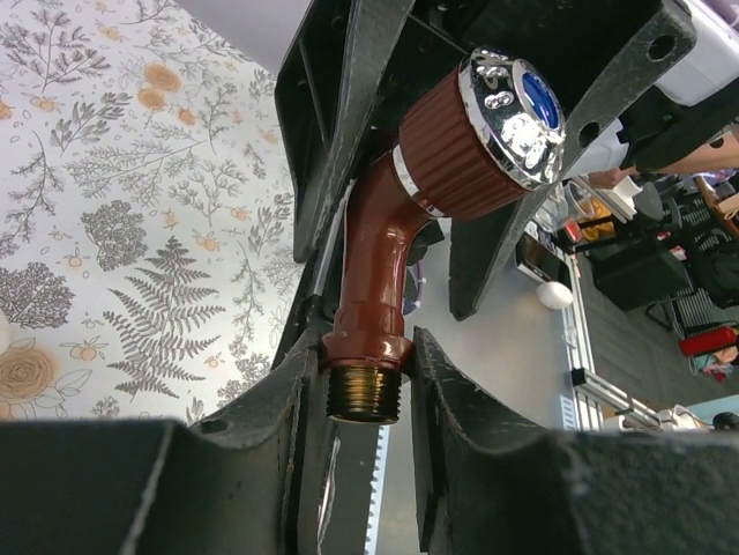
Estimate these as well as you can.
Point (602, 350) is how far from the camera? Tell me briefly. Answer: Measured from the camera, point (602, 350) is 2.69 m away.
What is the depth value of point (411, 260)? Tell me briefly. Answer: Judging by eye, point (411, 260) is 0.51 m from the camera.
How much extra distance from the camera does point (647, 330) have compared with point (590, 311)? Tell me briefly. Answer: The extra depth of point (647, 330) over point (590, 311) is 0.49 m.
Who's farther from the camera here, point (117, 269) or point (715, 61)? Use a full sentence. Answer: Depth comparison of point (117, 269) and point (715, 61): the farther is point (117, 269).
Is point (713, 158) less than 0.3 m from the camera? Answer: no
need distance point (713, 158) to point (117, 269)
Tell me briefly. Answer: Between point (713, 158) and point (117, 269), the distance is 0.63 m.
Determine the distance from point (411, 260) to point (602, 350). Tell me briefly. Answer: The distance from point (411, 260) to point (602, 350) is 2.59 m.
